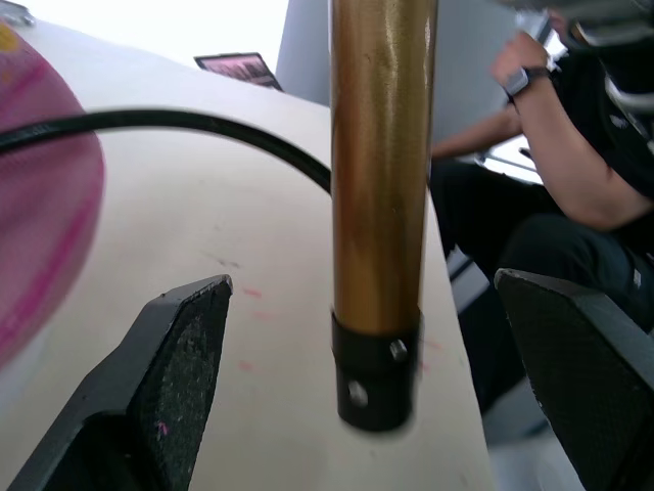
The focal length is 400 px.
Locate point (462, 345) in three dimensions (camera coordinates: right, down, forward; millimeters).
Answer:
(85, 64, 257)

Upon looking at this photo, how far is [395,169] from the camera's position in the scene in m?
0.092

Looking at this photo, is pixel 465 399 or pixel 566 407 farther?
pixel 465 399

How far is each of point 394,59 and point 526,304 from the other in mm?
61

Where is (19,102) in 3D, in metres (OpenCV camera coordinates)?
(-0.115, -0.053, 0.149)

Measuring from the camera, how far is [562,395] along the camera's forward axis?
0.076 meters

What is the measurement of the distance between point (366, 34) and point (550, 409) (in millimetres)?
84

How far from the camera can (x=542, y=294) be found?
84 millimetres

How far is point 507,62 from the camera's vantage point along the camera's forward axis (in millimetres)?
751

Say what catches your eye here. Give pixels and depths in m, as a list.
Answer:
- bronze-gold cylinder [378,153]: 0.090 m
- seated person [572,134]: 0.697 m

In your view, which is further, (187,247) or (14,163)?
(187,247)

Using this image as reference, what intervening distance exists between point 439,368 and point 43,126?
22.0 cm

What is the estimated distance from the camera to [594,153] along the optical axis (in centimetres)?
68.3

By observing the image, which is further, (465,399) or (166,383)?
(465,399)

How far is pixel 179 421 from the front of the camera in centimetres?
6.9

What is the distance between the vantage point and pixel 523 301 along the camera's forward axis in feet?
0.299

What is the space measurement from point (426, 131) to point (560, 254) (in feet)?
2.241

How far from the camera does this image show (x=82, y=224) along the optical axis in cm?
14.3
